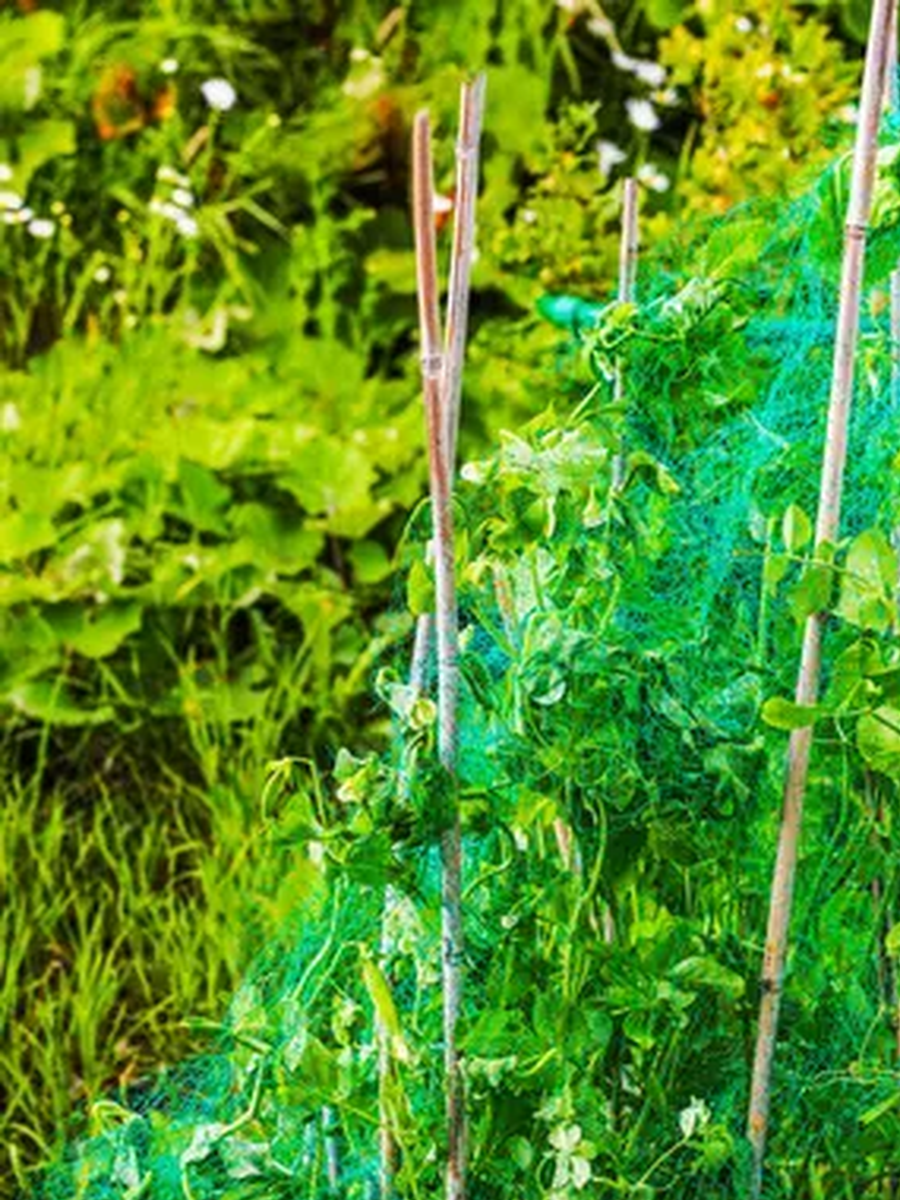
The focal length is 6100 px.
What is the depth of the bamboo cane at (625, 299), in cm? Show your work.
Opposite edges: (632, 176), (622, 396)
Actual size ≈ 16.5 cm
Size in pixels = √((632 − 622)² + (396 − 176)²) = 220 px
Depth = focal length × actual size ÷ size in pixels = 6100 × 16.5 ÷ 220 = 457.5 cm
